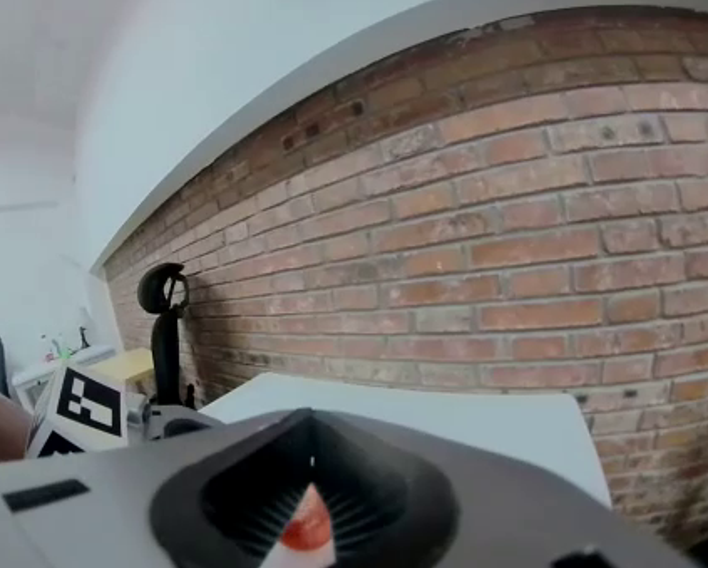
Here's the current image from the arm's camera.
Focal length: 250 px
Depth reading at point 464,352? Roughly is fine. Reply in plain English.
47 cm from the camera.
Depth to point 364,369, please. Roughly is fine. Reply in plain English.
It's 58 cm away.
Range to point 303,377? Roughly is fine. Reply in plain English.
The depth is 67 cm.
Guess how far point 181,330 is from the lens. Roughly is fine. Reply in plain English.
I'd say 96 cm.
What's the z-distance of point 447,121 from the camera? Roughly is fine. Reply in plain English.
Looks like 41 cm.
